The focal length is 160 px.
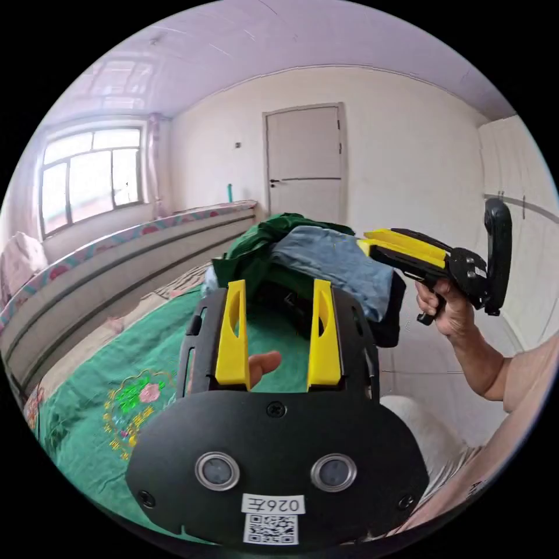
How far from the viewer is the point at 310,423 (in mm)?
43

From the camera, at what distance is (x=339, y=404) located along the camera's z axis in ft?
0.16

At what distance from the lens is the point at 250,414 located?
0.04 m
